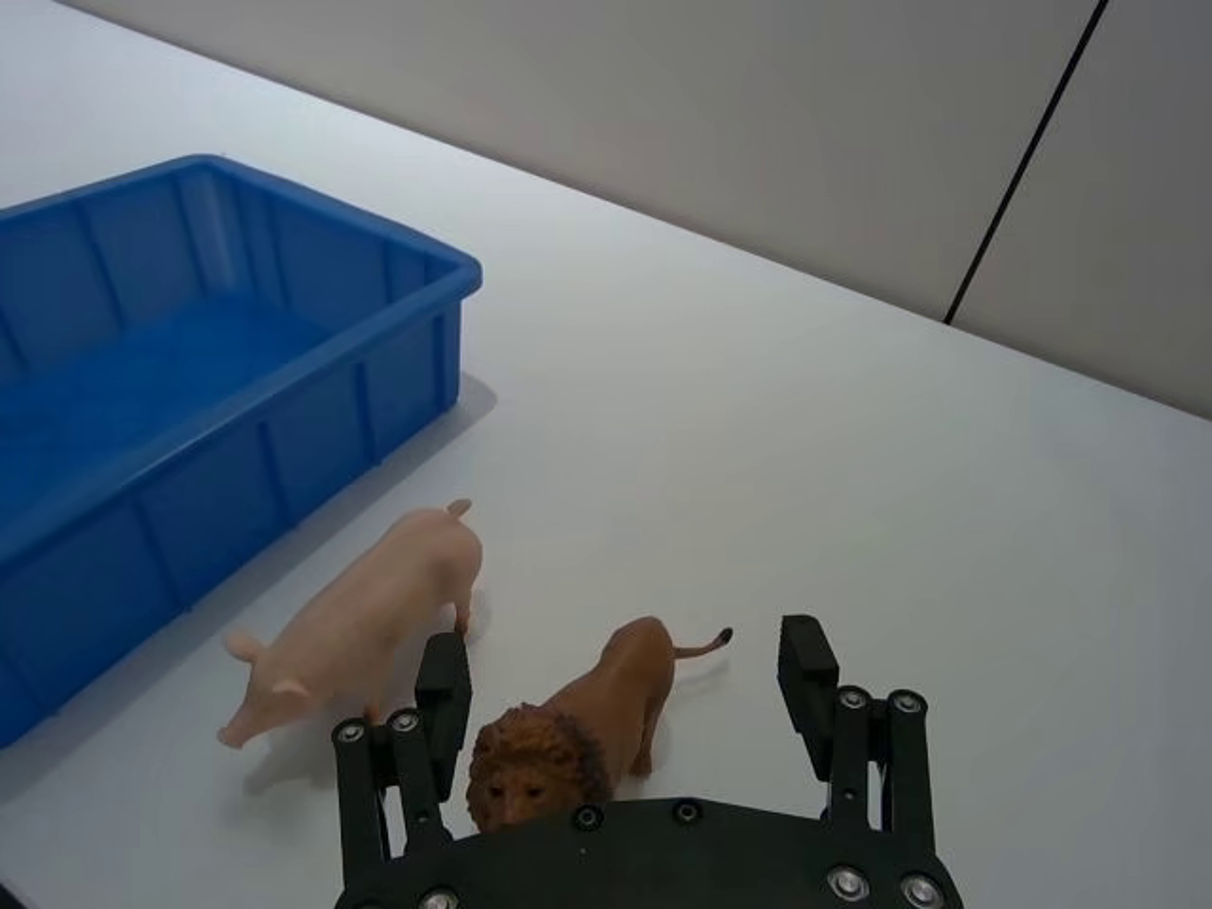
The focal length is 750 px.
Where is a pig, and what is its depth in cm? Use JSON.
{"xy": [362, 627], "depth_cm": 21.2}
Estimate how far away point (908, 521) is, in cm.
34.5
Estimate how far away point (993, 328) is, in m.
0.500
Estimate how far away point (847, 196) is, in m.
0.497
